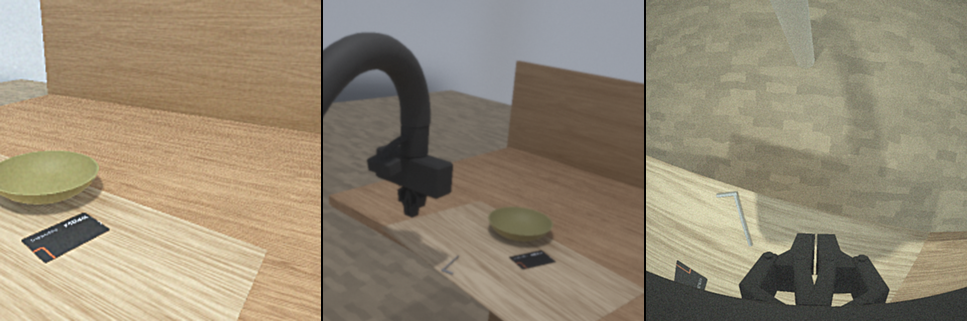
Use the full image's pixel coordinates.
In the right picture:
To aim directly at the card at (689, 276), the end effector must shift, in its own camera frame, down.
The side-to-side move that centers the gripper on the hex key at (740, 212) is 82 millimeters left.
The hex key at (740, 212) lies ahead of the gripper tips, along the gripper axis, by 87 millimeters.
The off-center distance of the card at (689, 276) from the gripper centerline is 187 millimeters left.
In the pointing direction, the distance still to close between the jaws and the card at (689, 276) is 90 millimeters.
